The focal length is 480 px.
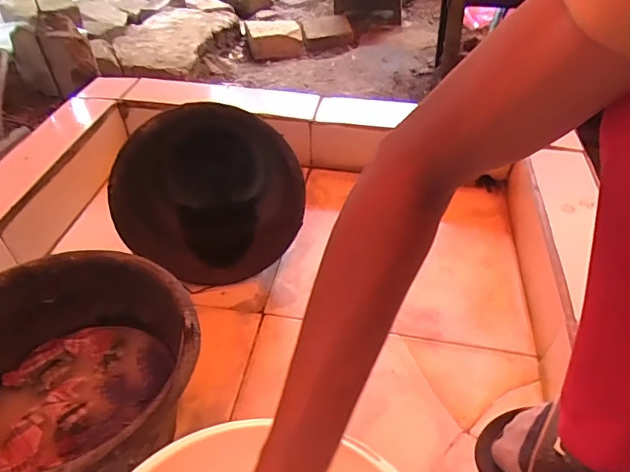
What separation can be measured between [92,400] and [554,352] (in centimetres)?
57.0

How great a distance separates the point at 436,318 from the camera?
73.5cm

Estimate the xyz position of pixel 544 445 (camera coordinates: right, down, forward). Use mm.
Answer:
(215, 197, 453)

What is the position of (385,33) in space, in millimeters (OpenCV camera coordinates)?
(298, -854, 2035)

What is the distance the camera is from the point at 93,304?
581 mm

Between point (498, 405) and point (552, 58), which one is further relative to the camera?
point (498, 405)

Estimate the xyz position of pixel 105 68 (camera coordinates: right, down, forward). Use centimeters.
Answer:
(-66.1, -52.8, 152.4)

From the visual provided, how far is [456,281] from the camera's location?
79.3 centimetres

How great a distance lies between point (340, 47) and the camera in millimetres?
1946

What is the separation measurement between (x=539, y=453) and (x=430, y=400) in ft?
0.623

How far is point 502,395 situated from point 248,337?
1.161 feet

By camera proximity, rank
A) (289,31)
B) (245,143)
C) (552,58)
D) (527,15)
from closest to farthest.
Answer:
(552,58) → (527,15) → (245,143) → (289,31)

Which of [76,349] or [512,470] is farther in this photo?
[76,349]

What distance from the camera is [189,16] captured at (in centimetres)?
190.0

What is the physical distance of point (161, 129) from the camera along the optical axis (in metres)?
0.662

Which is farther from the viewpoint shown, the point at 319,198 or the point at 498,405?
the point at 319,198

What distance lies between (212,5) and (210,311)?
1793 mm

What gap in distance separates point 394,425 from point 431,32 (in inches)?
79.99

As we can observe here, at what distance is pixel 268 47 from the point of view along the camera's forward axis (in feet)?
6.359

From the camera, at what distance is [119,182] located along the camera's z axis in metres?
0.681

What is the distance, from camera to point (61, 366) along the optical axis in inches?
22.68

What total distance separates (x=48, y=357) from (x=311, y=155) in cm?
59.2

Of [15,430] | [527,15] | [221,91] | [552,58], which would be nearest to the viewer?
[552,58]
